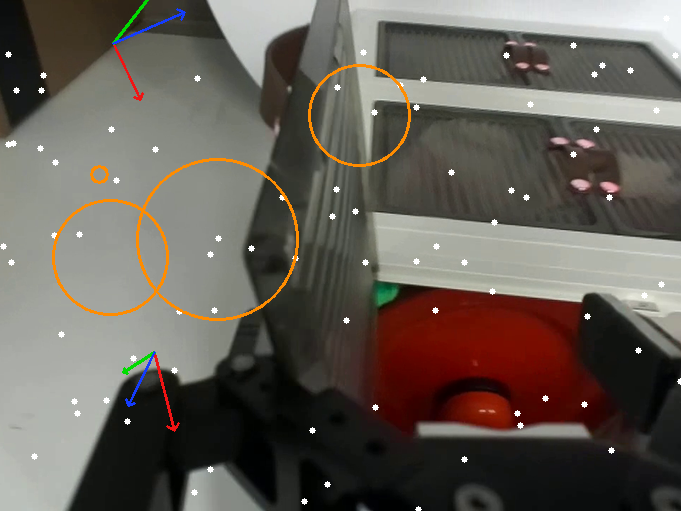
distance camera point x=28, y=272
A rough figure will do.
29 in

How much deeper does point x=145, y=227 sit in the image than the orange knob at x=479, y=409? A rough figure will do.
15 in

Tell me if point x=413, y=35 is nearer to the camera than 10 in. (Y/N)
N

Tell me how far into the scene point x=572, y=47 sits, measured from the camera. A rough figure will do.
29 in

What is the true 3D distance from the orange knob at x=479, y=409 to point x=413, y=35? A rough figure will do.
21 in

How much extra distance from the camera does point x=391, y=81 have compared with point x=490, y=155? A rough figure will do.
4 in

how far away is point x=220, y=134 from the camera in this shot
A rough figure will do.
42 in

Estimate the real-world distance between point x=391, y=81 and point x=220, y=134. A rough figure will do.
22 in

